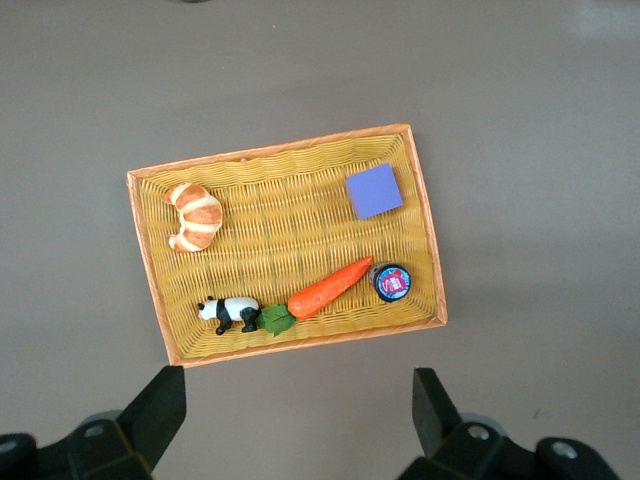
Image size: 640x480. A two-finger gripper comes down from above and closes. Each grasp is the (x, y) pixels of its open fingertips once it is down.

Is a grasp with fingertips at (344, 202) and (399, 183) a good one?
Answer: Yes

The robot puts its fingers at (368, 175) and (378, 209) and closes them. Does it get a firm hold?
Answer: No

